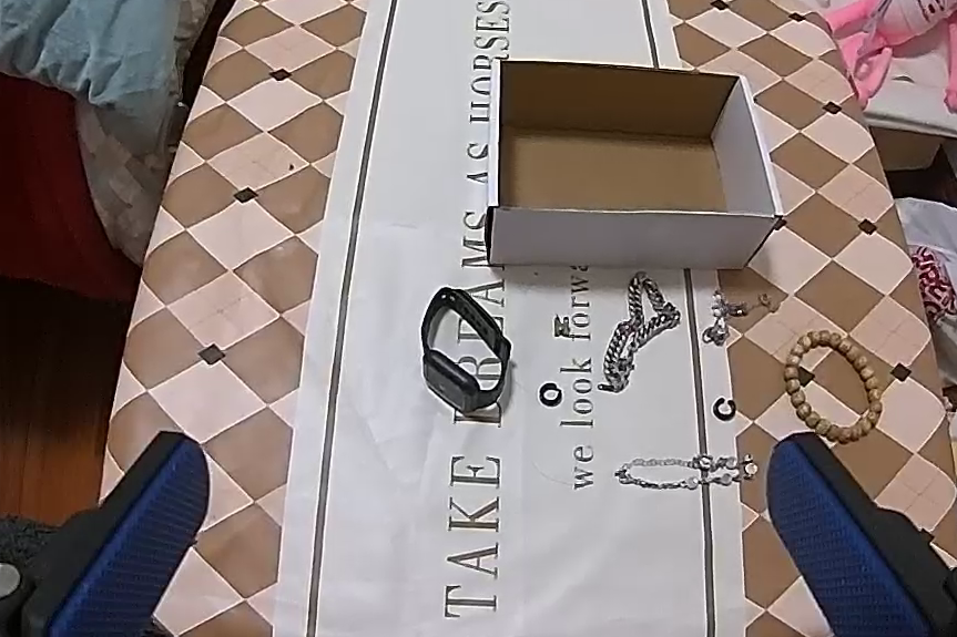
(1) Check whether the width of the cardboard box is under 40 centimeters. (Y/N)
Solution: Y
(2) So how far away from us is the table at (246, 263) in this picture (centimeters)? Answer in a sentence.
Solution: I'd estimate 44.7 centimeters.
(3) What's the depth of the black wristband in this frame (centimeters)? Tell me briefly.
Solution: 42.2 centimeters from the camera.
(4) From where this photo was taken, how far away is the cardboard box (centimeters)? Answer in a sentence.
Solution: I'd estimate 43.6 centimeters.
